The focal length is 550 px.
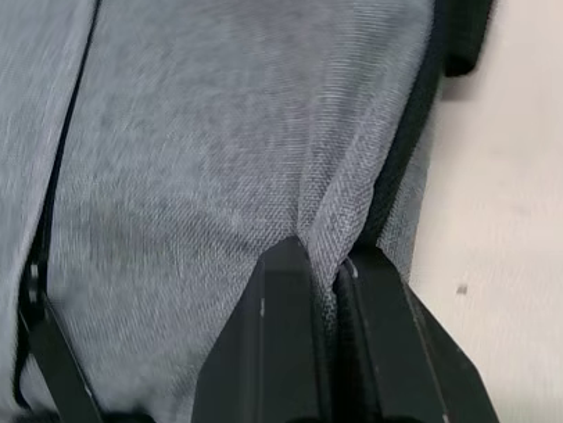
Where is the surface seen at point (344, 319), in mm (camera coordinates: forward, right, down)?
(75, 9, 15)

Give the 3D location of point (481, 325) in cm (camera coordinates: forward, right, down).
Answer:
(11.5, 4.1, 2.3)

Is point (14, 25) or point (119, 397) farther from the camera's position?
point (14, 25)

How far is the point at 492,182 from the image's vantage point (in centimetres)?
12.3

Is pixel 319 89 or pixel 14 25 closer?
pixel 319 89

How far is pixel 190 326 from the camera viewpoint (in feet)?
0.344

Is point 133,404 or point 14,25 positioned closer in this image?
point 133,404

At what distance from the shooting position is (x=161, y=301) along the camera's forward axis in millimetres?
108

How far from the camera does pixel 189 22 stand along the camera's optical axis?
127mm

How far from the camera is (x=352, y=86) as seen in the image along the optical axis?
0.337 feet

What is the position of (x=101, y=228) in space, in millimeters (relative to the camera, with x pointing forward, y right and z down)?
(115, -38, 4)

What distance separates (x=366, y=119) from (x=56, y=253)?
0.241 ft

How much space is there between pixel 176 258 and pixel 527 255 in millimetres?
73

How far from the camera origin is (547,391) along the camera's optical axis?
0.109m

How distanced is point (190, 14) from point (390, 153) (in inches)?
2.50

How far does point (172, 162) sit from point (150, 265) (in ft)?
0.071

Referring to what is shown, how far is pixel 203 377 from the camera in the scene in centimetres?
6.8

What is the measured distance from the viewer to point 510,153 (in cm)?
12.4

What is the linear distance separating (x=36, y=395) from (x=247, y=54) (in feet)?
0.288

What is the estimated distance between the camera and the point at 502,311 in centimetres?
11.5

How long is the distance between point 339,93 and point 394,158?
0.018 m
